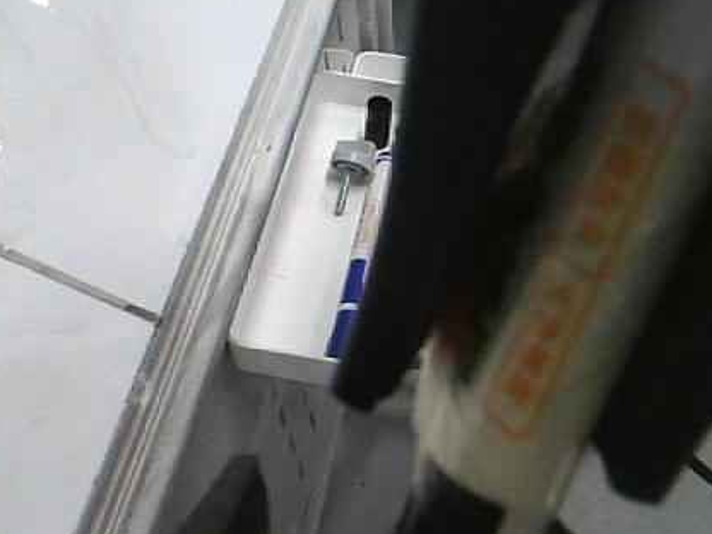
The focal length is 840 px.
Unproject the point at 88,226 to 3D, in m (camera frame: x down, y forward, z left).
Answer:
(-0.011, 0.239, 0.075)

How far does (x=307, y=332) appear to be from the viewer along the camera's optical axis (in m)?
0.432

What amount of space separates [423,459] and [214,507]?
1.02 inches

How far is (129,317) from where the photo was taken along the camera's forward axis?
9.38 inches

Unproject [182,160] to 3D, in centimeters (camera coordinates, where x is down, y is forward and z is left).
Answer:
(-3.4, 27.0, 5.5)

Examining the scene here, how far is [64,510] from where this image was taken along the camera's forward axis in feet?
0.680

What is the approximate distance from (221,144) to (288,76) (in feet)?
0.147

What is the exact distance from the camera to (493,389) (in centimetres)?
7.7

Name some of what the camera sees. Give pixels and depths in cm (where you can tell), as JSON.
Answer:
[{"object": "blue pen", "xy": [356, 266]}, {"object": "white tray", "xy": [305, 336], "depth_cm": 43.0}]

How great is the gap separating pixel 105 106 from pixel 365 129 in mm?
268

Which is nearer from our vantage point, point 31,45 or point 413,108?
point 413,108

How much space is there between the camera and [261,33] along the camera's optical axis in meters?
0.314

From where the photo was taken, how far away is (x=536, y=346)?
74 mm

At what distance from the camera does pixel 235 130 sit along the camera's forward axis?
28.7 cm

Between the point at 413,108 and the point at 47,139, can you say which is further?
the point at 47,139

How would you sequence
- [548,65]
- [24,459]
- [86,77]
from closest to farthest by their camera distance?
1. [548,65]
2. [24,459]
3. [86,77]

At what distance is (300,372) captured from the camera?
426 millimetres
